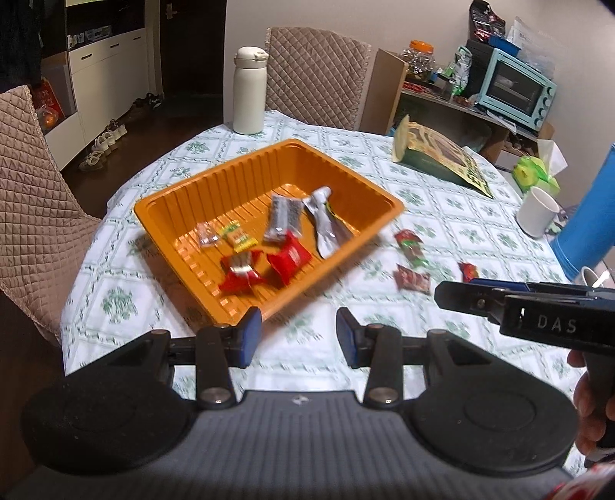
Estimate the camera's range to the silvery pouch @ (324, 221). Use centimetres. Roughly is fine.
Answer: Approximately 38 cm.
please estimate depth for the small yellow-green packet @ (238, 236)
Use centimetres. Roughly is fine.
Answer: Depth: 35 cm.
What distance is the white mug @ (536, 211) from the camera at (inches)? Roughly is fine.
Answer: Maybe 17 in.
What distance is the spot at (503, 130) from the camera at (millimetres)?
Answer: 995 mm.
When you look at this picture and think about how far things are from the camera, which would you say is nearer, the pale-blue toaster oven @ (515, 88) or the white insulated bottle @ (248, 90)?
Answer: the white insulated bottle
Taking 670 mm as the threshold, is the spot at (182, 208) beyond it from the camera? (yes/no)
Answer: no
